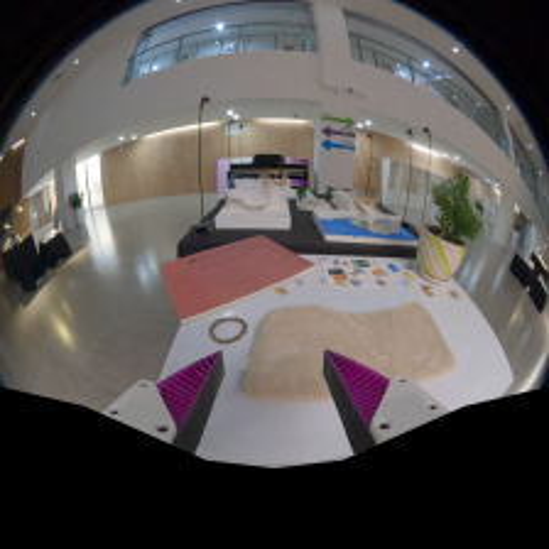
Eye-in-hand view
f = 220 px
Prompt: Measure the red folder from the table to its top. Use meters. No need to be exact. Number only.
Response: 0.02

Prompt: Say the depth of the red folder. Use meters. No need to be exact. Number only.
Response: 0.50

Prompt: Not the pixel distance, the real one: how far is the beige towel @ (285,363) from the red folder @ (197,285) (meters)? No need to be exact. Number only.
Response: 0.30

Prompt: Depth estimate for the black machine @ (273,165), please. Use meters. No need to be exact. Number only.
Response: 3.42

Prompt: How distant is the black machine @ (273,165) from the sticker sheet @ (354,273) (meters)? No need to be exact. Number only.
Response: 3.42

